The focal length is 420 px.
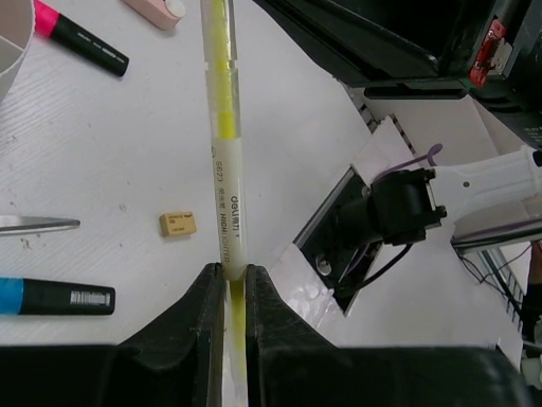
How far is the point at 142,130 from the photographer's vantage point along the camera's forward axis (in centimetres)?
42.3

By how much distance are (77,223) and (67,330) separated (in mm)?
89

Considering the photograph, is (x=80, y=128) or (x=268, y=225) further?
(x=268, y=225)

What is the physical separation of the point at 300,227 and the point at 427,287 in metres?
0.31

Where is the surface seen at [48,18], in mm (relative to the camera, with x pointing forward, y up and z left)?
(370, 165, 200)

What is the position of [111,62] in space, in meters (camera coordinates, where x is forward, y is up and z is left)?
(0.408, 0.139, 0.157)

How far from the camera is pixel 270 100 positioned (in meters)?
0.58

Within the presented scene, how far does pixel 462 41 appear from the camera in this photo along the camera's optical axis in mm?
132

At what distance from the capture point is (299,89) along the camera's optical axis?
0.63 m

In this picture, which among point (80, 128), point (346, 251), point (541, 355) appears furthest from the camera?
point (541, 355)

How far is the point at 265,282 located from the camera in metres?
0.12

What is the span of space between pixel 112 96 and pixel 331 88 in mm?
392

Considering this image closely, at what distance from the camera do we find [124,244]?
1.224 feet

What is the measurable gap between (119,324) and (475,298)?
2.422 feet

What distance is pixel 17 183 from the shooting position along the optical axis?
326 mm

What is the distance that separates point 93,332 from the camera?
0.33 metres

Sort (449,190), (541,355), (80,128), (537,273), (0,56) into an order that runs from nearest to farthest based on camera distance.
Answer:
(0,56) < (80,128) < (449,190) < (537,273) < (541,355)

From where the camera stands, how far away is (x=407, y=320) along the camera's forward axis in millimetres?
648

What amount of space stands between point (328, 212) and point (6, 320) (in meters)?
0.41

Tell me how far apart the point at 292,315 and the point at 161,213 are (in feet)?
1.10

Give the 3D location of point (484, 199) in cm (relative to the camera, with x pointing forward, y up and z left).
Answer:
(46.1, 0.4, -23.3)

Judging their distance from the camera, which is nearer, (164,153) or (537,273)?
(164,153)

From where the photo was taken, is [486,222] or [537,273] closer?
[486,222]
